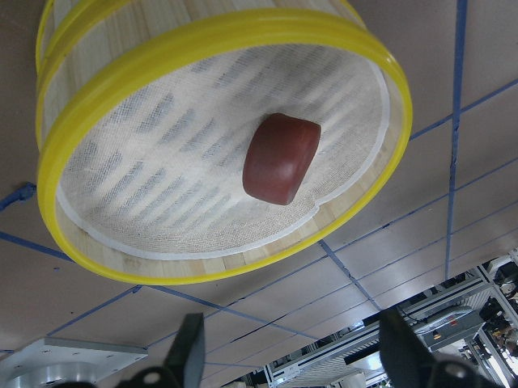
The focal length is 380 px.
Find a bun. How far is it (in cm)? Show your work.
Position in the image: (281, 158)
Opposite edges: (248, 147), (308, 169)
Size in the image = √((308 - 248)² + (169 - 147)²) = 64 px
Real size ≈ 4.2 cm
Depth = focal length · real size / size in the image = 380 · 4.2 / 64 = 24.9 cm
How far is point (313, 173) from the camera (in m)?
0.294
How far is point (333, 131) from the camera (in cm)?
26.3
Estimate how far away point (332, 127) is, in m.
0.260
